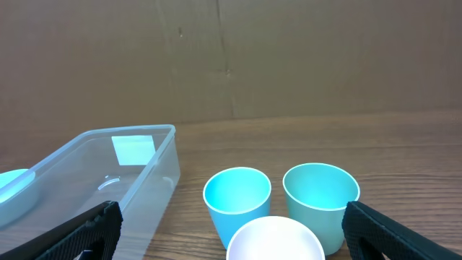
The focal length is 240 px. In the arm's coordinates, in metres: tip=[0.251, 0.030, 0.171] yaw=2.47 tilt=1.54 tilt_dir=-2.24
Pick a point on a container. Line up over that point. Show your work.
Container: pixel (116, 165)
Going straight down, the gripper lands: below the image
Offset right in the image ~ -0.245 m
Offset up in the image ~ 0.305 m
Image right, in the arm's axes = (cos(yaw), sin(yaw)) = (cos(2.47), sin(2.47)) = (-0.783, 0.622)
Image up, in the arm's axes = (-sin(yaw), cos(yaw)) = (-0.622, -0.783)
Move = offset right * image right + offset up * image up = -0.245 * (-0.783, 0.622) + 0.305 * (-0.622, -0.783) = (0.002, -0.391) m
New position = tip + move = (0.251, 0.030) + (0.002, -0.391) = (0.253, -0.361) m
Distance to move = sqrt(0.002**2 + (-0.391)**2) = 0.391 m
Lined up before the move (within 0.02 m)? 0.391 >= 0.02, so no
